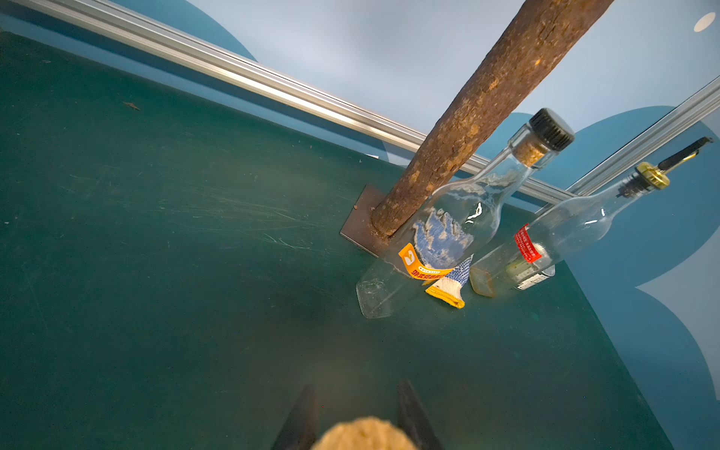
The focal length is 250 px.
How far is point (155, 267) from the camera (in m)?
0.267
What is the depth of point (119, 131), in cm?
33.0
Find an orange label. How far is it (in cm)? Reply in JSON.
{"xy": [421, 272], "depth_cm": 24.7}
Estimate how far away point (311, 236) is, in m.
0.367
